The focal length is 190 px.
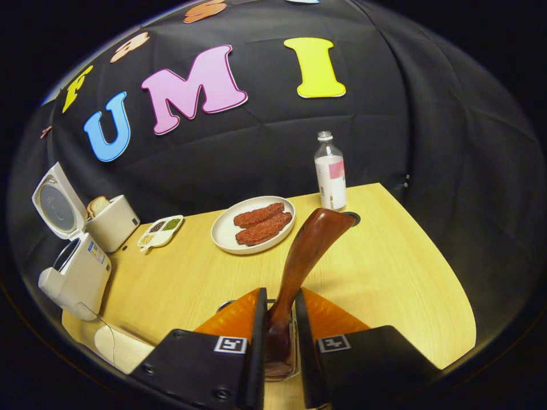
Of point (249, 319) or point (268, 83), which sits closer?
point (249, 319)

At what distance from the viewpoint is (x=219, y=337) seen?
0.063 m

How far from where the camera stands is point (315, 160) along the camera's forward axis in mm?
337

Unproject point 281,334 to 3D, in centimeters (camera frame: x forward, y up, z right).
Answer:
(10.0, -10.6, 0.5)

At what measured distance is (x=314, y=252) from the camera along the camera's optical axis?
0.343 ft

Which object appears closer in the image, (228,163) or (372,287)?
(372,287)

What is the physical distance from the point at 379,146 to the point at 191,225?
2.226 ft

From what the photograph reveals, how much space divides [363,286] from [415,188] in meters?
0.581

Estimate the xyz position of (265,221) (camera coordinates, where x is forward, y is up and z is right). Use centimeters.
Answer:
(39.7, -4.0, -1.7)

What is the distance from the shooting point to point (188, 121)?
1.608 feet

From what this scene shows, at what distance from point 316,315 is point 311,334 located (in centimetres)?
2.2

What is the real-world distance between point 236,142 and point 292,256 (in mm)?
512

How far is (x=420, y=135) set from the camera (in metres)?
0.437

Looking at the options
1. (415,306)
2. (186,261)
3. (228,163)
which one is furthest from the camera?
(228,163)

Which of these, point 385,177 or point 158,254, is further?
point 385,177

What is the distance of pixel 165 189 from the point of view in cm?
62.9

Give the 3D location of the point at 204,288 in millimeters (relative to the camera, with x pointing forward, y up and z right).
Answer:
(278, -170, -125)

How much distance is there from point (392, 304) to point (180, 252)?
1.468 ft

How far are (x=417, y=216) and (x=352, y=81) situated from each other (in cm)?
61.7

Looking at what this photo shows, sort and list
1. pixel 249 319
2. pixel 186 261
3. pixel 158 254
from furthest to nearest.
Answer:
pixel 158 254 → pixel 186 261 → pixel 249 319

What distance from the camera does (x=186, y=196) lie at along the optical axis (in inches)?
25.22

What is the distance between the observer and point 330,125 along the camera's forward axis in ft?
1.632

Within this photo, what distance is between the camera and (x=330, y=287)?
0.711 feet
